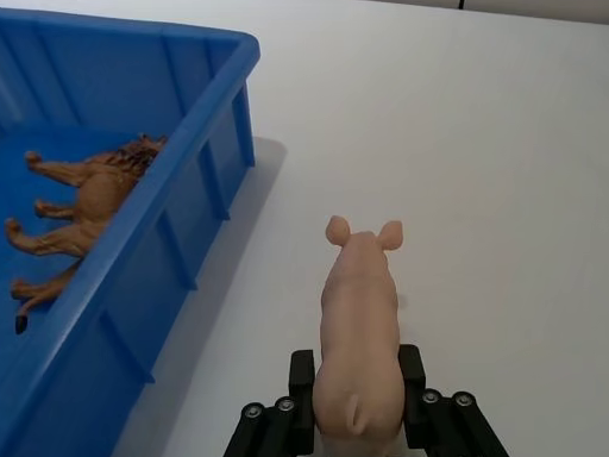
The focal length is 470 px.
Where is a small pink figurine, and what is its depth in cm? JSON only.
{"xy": [358, 395], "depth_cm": 14.6}
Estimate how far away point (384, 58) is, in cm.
37.3
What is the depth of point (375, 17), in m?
0.414
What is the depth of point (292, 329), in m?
0.210
